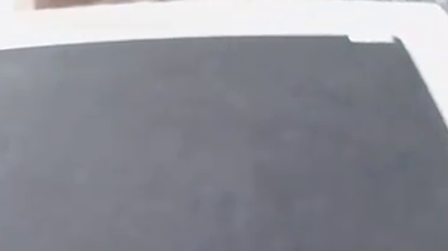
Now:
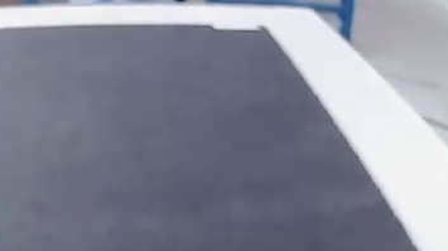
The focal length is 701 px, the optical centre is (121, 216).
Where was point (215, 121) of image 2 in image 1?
[357, 173]
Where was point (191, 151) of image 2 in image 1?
[336, 216]
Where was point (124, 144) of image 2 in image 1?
[273, 206]
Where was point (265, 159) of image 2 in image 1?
[404, 225]
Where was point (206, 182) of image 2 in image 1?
out of view
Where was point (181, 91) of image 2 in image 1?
[323, 131]
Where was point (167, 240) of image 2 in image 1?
out of view
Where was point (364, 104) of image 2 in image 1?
out of view
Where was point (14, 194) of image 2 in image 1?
out of view
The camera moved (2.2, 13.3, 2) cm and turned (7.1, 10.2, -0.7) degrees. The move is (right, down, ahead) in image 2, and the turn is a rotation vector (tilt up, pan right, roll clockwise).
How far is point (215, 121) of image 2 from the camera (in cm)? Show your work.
Match in image 1: (357, 173)
Lens distortion: too large to triangulate
Depth ≈ 65.4 cm
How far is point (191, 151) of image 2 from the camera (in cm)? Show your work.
Match in image 1: (336, 216)
Lens distortion: too large to triangulate
Depth ≈ 59.6 cm
